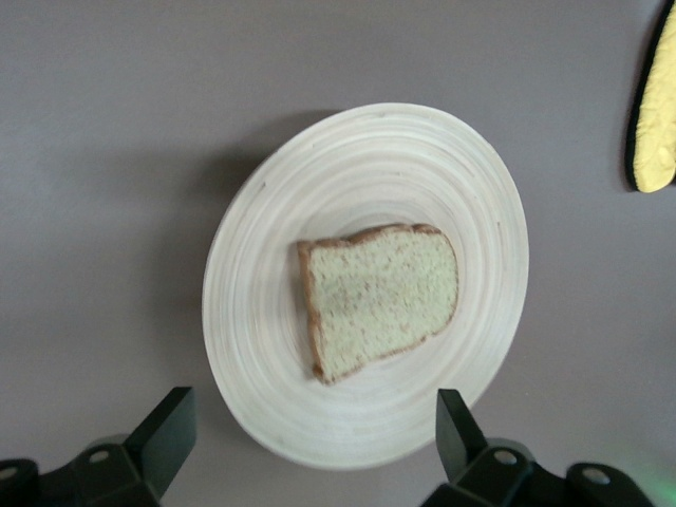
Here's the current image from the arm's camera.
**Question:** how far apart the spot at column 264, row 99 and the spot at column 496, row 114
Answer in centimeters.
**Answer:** roughly 23.4 cm

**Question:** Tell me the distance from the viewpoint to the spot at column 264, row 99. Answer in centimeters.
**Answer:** roughly 30.0 cm

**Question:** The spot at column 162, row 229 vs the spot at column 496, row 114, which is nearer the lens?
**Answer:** the spot at column 162, row 229

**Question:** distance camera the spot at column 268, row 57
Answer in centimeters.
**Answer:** roughly 29.5 cm

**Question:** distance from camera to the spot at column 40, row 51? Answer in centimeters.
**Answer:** roughly 23.8 cm

